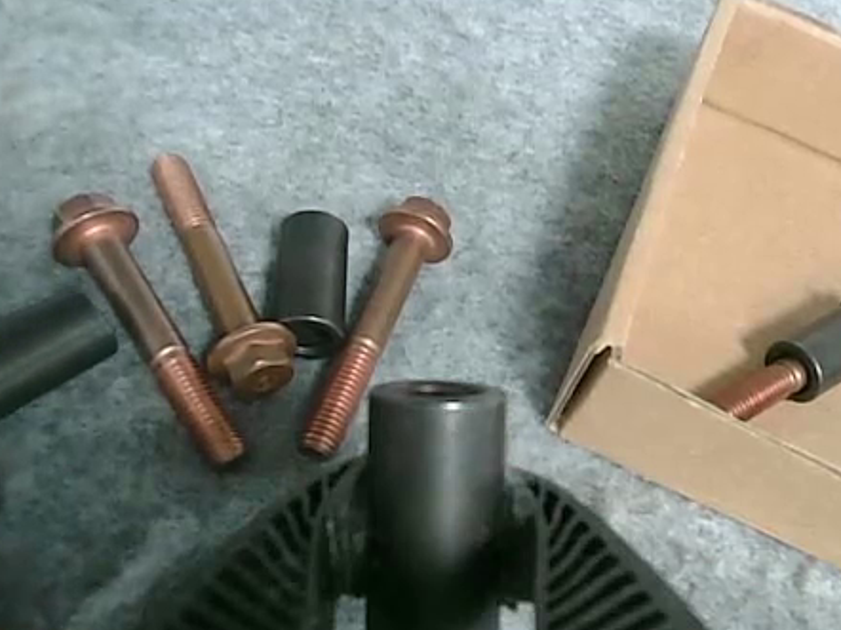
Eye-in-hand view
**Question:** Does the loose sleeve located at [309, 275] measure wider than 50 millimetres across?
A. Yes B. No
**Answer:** B. No

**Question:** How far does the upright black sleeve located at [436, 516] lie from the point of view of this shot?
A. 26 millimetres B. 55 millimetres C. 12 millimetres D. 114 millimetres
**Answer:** D. 114 millimetres

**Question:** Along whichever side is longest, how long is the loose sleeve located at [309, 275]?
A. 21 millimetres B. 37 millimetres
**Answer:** B. 37 millimetres

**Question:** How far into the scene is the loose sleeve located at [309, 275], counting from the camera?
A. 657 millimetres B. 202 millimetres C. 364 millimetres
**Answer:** B. 202 millimetres

